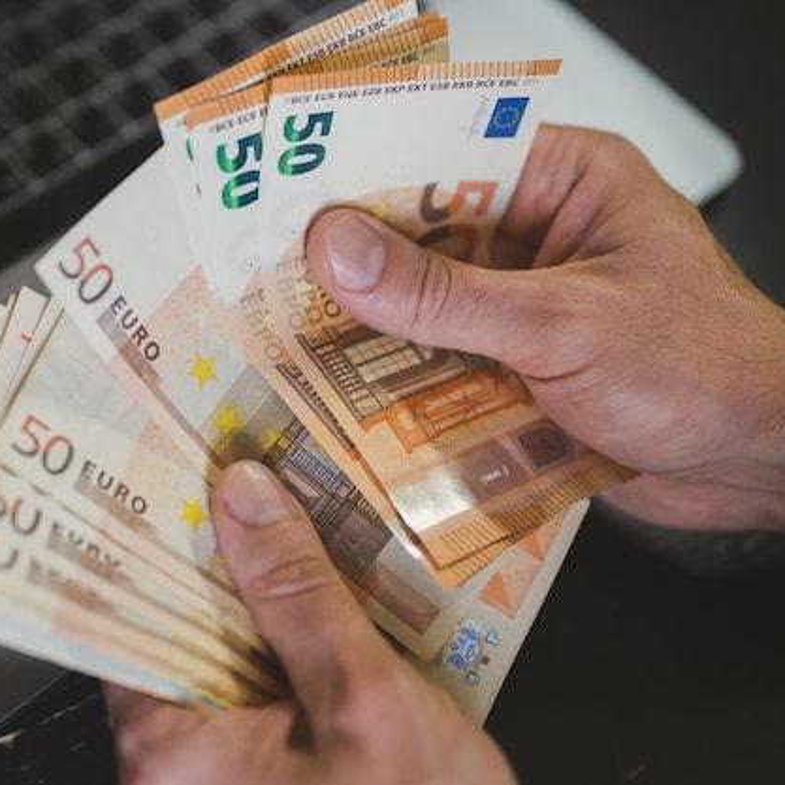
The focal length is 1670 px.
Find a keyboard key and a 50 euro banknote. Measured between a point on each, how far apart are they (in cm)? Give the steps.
Keyboard key: at (44, 213), depth ≈ 50.1 cm
50 euro banknote: at (447, 208), depth ≈ 46.8 cm
Difference in the image plane ≈ 11.7 cm
Depth difference = 50.1 - 46.8 = 3.3 cm
Total distance = sqrt(difference in the image plane^2 + depth difference^2) = sqrt(11.7^2 + 3.3^2) = 12.2 cm
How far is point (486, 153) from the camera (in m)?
0.454
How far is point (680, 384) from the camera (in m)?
0.452
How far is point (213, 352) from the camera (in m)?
0.447
